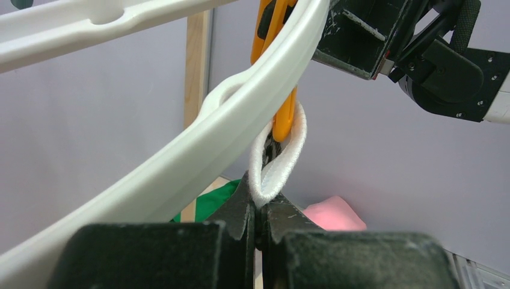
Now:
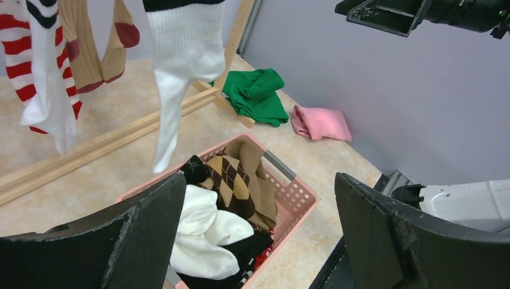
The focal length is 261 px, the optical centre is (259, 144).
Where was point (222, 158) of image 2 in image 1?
out of view
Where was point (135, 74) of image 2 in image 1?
hidden
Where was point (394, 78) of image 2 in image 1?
[387, 146]
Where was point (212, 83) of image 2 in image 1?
hidden
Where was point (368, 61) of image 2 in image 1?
[351, 136]
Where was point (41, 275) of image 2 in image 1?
on the gripper
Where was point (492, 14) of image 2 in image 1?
out of view
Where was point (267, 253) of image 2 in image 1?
out of view
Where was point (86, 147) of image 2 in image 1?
out of view
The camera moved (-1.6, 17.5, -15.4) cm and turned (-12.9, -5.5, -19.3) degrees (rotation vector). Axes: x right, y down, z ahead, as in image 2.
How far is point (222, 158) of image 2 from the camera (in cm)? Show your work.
Same point in image 1: out of view, so can't triangulate
Depth by eye: about 44.2 cm
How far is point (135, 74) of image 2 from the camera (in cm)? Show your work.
Same point in image 1: hidden, so can't triangulate
Depth by eye: about 67.9 cm
